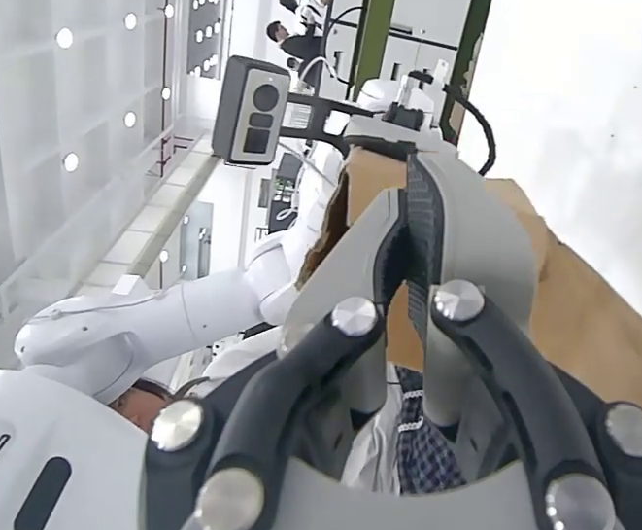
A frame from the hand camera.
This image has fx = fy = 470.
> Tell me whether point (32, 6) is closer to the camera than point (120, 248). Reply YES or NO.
YES
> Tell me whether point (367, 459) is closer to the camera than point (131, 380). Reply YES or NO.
NO
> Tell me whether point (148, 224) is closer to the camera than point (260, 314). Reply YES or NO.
NO
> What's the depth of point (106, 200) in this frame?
16.7 feet
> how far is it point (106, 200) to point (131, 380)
16.0 feet
